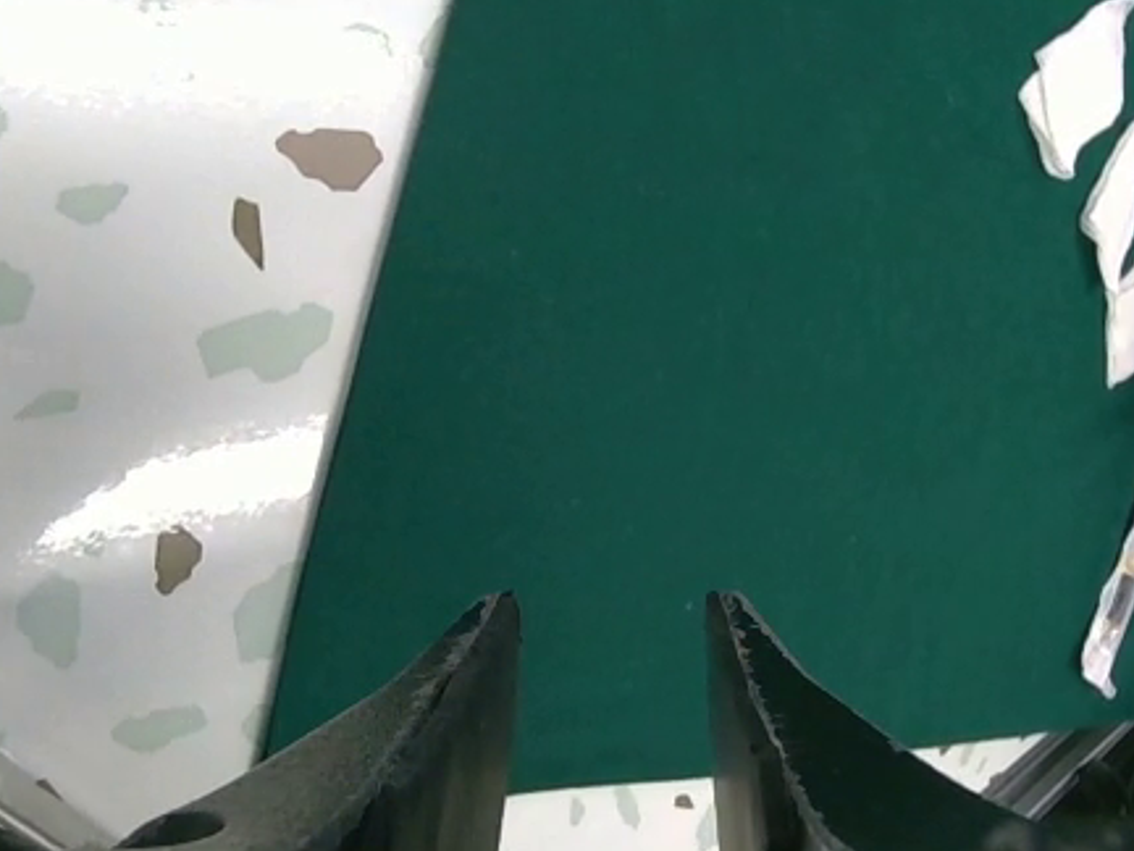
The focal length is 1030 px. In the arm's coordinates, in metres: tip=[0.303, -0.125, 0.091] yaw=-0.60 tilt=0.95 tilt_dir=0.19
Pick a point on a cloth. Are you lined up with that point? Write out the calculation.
Cloth: at (738, 300)
Going straight down, the gripper lands at: (339, 488)
Error right in the image ≈ 0.121 m
Error up in the image ≈ 0.030 m
Image right, in the arm's axes = (cos(yaw), sin(yaw)) = (cos(-0.60), sin(-0.60)) = (0.825, -0.565)
Image up, in the arm's axes = (-sin(yaw), cos(yaw)) = (0.565, 0.825)
Move = error right * image right + error up * image up = 0.121 * (0.825, -0.565) + 0.030 * (0.565, 0.825) = (0.117, -0.044) m
Goal = tip + move = (0.303, -0.125) + (0.117, -0.044) = (0.420, -0.169) m
Length of the move = sqrt(0.117^2 + (-0.044)^2) = 0.125 m
Lined up (within 0.02 m)? 0.125 >= 0.02, so no
